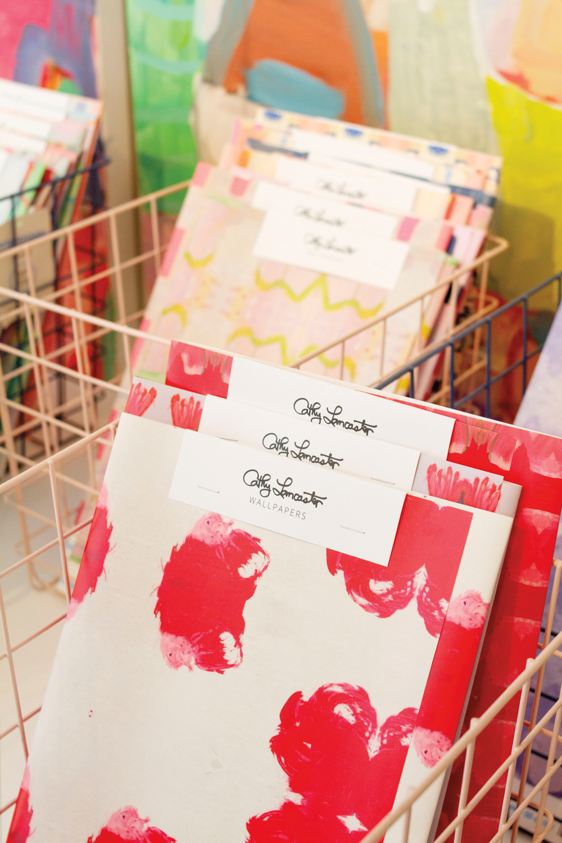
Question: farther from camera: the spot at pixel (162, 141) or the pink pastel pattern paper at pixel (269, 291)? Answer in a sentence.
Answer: My answer is the spot at pixel (162, 141).

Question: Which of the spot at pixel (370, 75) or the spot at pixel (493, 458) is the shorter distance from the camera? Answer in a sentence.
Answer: The spot at pixel (493, 458) is the nearer one.

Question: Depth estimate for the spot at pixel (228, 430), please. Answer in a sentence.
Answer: I'd say 26.6 inches.

